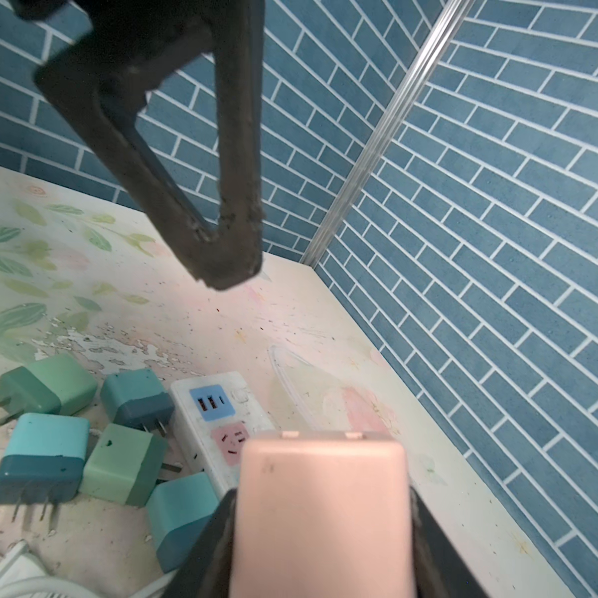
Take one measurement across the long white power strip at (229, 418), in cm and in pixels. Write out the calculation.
Actual span ≈ 8.0 cm
Edge pixels: (182, 449), (257, 401)
Span in pixels = √((257 - 182)² + (449 - 401)²) = 89 px
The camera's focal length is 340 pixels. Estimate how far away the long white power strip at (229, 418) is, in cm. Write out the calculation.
Depth = focal length · actual span / span in pixels = 340 · 8.0 / 89 = 30.6 cm
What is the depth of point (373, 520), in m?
0.073
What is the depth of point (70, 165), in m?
0.548
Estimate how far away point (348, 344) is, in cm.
64.7
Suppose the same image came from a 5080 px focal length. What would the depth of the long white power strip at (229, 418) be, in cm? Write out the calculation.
Depth = focal length · actual span / span in pixels = 5080 · 8.0 / 89 = 456.6 cm
